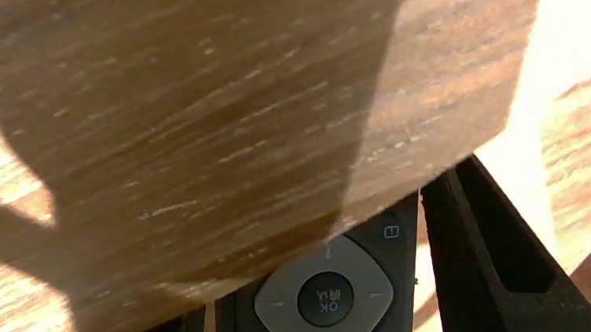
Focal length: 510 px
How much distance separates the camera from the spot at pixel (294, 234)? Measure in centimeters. Estimated at 7cm.
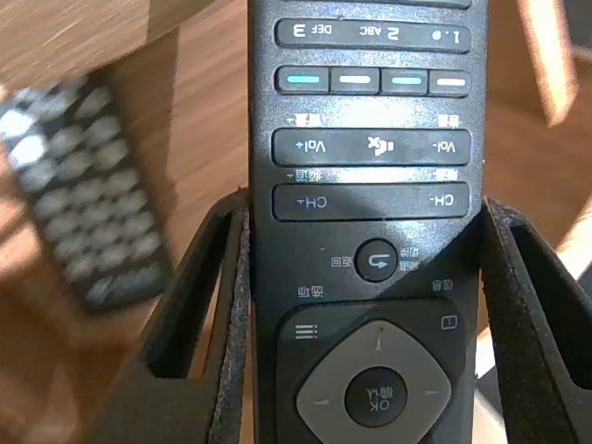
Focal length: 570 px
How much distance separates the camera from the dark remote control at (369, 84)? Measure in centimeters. Estimated at 10cm.
